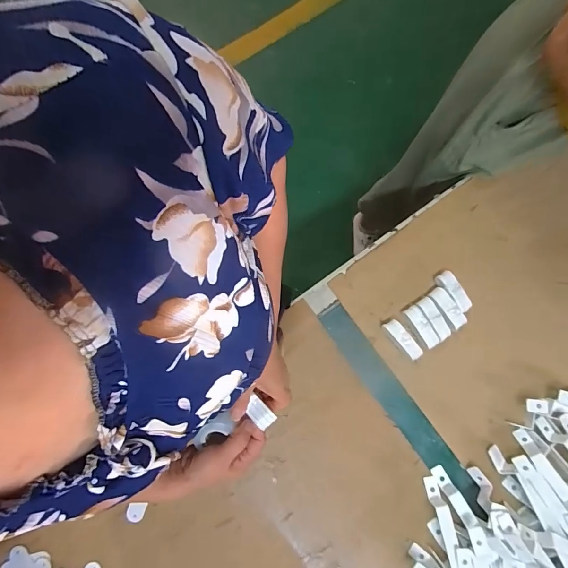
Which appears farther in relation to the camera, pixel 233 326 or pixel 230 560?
pixel 230 560

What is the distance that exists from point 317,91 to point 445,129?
1.21 meters

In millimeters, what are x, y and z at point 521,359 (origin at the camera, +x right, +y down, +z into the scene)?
(439, 140, 666)

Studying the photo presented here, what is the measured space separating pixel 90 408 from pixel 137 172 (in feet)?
0.41

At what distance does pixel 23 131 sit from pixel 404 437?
657mm

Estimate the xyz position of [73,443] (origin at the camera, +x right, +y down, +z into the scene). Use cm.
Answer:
(-11.6, 8.8, 20.0)

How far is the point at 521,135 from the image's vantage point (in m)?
0.56

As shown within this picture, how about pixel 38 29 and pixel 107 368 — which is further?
pixel 107 368

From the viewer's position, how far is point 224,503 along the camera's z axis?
23.33 inches

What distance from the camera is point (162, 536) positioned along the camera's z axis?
1.918 ft

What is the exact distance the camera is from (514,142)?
577mm

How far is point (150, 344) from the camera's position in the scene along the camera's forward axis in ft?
0.66

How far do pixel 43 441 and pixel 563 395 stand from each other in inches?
29.07

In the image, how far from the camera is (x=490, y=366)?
66.9cm

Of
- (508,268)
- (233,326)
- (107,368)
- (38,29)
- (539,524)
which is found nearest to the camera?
(38,29)

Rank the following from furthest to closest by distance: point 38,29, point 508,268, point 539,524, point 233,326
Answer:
point 508,268 > point 539,524 > point 233,326 > point 38,29

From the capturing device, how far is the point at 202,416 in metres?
0.29

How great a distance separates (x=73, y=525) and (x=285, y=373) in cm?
45.7

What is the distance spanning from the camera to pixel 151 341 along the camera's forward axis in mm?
201

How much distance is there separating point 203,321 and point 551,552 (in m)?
0.66

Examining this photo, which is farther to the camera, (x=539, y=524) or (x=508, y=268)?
(x=508, y=268)

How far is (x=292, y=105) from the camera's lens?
172.1 centimetres

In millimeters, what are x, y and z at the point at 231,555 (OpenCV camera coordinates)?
(-84, 435, 580)
